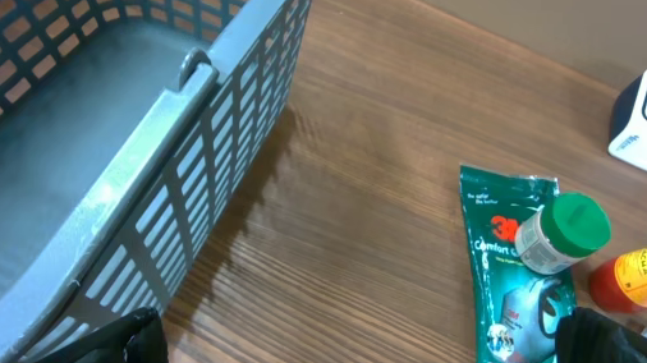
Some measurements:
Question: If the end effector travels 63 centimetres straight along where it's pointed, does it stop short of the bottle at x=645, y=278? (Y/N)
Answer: N.

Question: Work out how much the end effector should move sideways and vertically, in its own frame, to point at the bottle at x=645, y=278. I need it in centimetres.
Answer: It's 28.3 centimetres right and 19.9 centimetres down.

